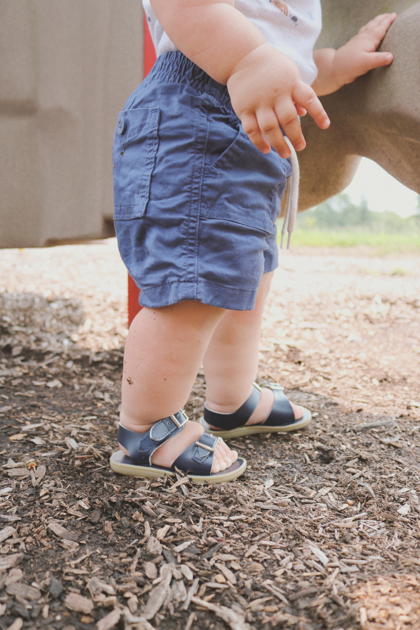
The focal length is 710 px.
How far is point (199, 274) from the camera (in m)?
0.637
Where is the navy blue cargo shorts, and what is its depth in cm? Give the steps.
Pixel: (192, 192)
Edges: (167, 52), (214, 305)
Size in pixels = √((214 - 167)² + (305 - 52)²) = 257 px
Physical size ≈ 23.6 cm
Distance from the camera = focal length × physical size / size in pixels = 710 × 23.6 / 257 = 65.2 cm
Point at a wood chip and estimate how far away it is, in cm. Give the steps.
Pixel: (158, 593)
Edges: (147, 618), (170, 567)
Size in pixels = √((170 - 147)² + (618 - 567)²) = 56 px
Physical size ≈ 4.4 cm
Distance from the camera = focal length × physical size / size in pixels = 710 × 4.4 / 56 = 55.8 cm
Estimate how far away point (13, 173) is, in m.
0.933
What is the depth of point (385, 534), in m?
0.626
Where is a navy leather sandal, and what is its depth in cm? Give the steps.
Pixel: (184, 462)
Edges: (113, 453), (245, 463)
Size in pixels = √((245 - 113)² + (463 - 453)²) = 132 px
Physical size ≈ 13.2 cm
Distance from the camera = focal length × physical size / size in pixels = 710 × 13.2 / 132 = 71.0 cm
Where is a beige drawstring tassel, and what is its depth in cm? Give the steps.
Pixel: (291, 196)
Edges: (288, 248), (289, 140)
Size in pixels = √((289 - 288)² + (248 - 140)²) = 108 px
Physical size ≈ 10.4 cm
Distance from the camera = focal length × physical size / size in pixels = 710 × 10.4 / 108 = 68.4 cm
